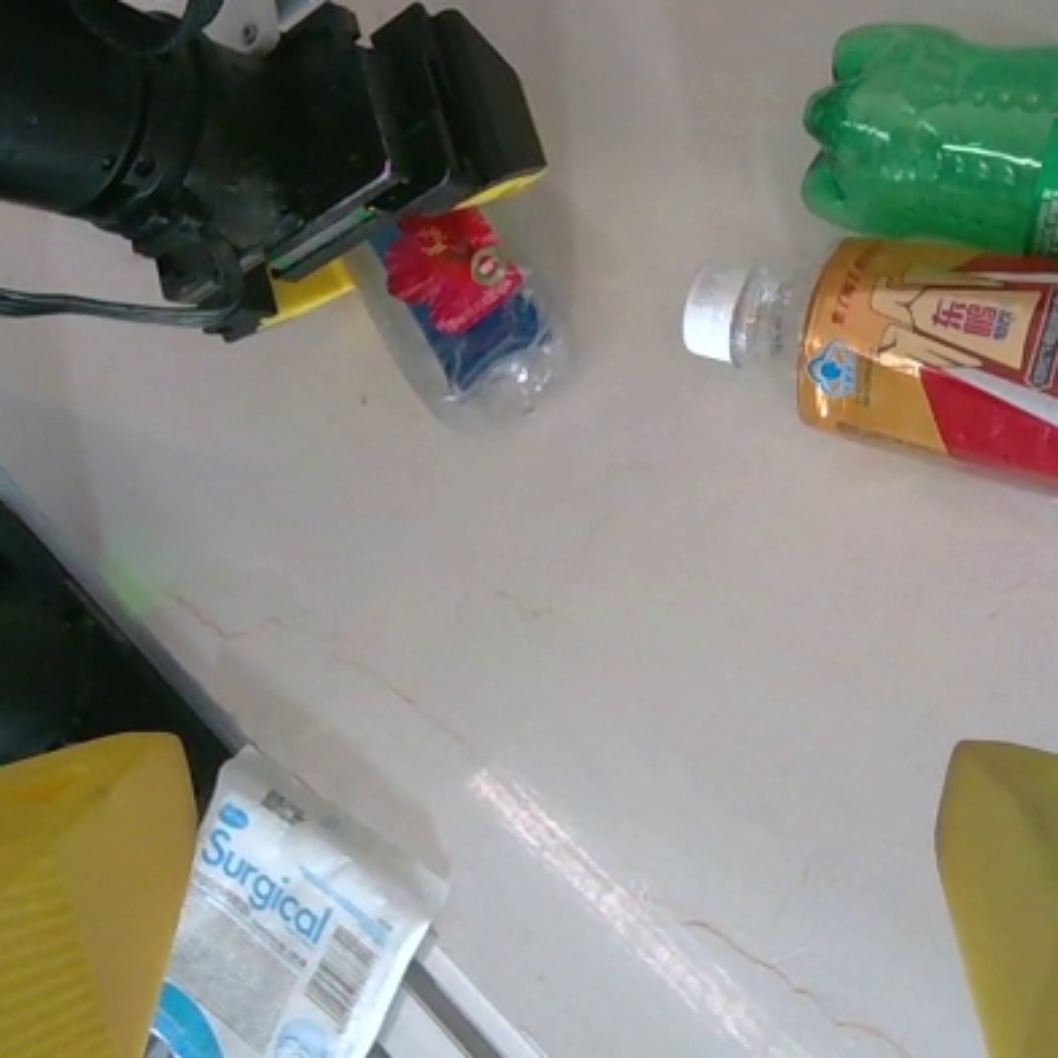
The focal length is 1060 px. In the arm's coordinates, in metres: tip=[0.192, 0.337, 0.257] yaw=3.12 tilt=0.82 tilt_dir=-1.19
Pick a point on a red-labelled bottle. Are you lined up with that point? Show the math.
Red-labelled bottle: at (989, 359)
Where the gripper would land if it went straight down: (877, 734)
Offset right in the image ≈ 0.040 m
Offset up in the image ≈ 0.092 m
Image right, in the arm's axes = (cos(yaw), sin(yaw)) = (cos(3.12), sin(3.12)) = (-1.000, 0.022)
Image up, in the arm's axes = (-sin(yaw), cos(yaw)) = (-0.022, -1.000)
Move = offset right · image right + offset up · image up = 0.040 · (-1.000, 0.022) + 0.092 · (-0.022, -1.000) = (-0.042, -0.091) m
Target = tip + move = (0.192, 0.337) + (-0.042, -0.091) = (0.150, 0.246) m
Distance to move = √((-0.042)² + (-0.091)²) = 0.100 m
Lined up (within 0.02 m)? 0.100 ≥ 0.02, so no
